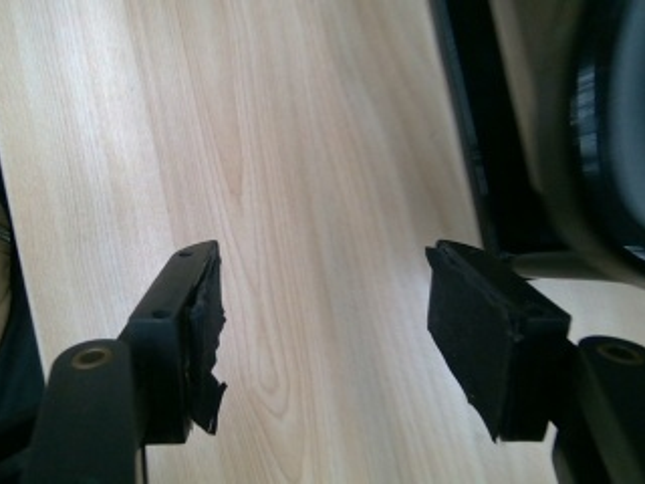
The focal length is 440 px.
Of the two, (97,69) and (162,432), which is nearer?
(162,432)

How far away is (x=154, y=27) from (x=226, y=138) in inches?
2.91

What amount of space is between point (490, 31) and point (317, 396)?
22.0cm

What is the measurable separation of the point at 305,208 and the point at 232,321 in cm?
7.3

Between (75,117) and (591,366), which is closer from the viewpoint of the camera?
(591,366)

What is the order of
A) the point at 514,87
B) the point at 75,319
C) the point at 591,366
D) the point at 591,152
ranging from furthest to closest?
the point at 514,87
the point at 75,319
the point at 591,152
the point at 591,366

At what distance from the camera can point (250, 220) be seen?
0.773 feet

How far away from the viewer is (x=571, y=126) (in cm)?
14.6

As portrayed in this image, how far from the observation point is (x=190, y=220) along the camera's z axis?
23.2 centimetres

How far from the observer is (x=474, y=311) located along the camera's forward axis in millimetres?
83

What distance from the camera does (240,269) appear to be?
0.234 metres

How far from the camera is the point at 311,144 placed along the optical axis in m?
0.240

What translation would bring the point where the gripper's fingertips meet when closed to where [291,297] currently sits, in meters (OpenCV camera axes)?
(-0.017, 0.023, 0.124)

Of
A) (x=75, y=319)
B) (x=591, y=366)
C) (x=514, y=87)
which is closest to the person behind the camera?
(x=591, y=366)

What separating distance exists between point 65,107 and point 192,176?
0.259ft

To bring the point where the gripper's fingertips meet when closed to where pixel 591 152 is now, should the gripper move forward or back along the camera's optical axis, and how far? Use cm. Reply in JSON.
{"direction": "forward", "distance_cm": 3.3}

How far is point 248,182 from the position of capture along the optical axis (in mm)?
236

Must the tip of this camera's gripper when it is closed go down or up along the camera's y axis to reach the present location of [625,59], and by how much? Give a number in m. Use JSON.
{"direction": "up", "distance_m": 0.062}

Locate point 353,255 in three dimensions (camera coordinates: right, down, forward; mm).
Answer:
(16, 7, 241)

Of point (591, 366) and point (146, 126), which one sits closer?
point (591, 366)

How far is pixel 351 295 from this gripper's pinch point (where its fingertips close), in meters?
0.130

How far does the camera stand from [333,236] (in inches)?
9.45

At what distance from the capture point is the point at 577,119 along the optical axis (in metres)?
0.145

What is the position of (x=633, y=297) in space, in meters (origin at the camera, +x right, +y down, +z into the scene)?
(0.172, 0.031, 0.255)

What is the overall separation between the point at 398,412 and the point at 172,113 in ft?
0.667

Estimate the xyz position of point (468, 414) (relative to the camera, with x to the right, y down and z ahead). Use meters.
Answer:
(0.079, 0.094, 0.244)

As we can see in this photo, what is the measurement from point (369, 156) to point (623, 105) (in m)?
0.121
